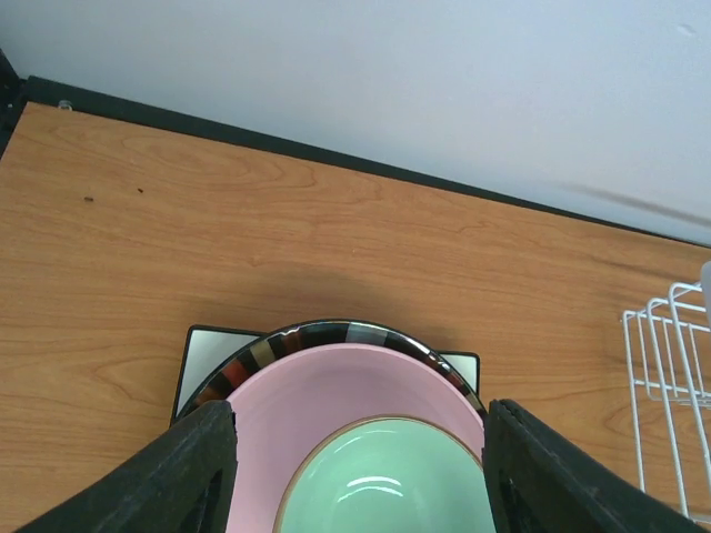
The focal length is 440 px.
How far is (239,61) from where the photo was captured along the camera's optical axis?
32.8cm

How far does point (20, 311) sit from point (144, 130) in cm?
16.8

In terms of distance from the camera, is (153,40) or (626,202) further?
(626,202)

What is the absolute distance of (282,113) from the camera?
14.77 inches

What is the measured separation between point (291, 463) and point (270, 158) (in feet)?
0.811

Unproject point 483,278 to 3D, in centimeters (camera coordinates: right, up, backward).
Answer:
(11.9, -0.9, -39.1)

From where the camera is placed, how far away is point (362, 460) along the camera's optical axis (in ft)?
0.780

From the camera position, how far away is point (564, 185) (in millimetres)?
423

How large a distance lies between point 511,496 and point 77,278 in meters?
0.322

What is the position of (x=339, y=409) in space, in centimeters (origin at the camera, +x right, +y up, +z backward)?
(-0.8, -9.2, -28.3)

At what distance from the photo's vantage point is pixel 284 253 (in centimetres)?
35.3

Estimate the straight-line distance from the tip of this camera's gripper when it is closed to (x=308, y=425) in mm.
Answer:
194

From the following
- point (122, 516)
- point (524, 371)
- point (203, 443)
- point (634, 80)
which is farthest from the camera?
point (524, 371)

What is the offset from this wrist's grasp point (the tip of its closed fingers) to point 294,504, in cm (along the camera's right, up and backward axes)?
(-2.9, -8.0, -11.4)

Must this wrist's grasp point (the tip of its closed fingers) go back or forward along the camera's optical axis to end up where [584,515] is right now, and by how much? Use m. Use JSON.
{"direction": "back", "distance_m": 0.040}

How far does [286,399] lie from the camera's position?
276 mm

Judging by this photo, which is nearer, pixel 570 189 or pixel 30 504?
pixel 30 504

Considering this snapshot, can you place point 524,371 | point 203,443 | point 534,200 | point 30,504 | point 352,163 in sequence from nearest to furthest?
point 203,443 < point 30,504 < point 524,371 < point 352,163 < point 534,200

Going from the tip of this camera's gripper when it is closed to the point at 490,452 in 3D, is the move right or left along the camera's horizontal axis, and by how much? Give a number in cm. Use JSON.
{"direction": "right", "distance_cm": 2.8}

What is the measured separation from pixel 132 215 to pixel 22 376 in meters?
0.131

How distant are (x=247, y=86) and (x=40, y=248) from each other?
0.196 metres

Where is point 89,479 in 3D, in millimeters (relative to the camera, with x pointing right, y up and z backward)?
(-164, -132, -268)

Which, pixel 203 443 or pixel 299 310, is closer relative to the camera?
pixel 203 443

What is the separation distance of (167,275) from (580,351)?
1.171 ft

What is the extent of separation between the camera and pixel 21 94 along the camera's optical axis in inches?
14.13

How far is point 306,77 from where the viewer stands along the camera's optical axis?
0.335 m

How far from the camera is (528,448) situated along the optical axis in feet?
0.233
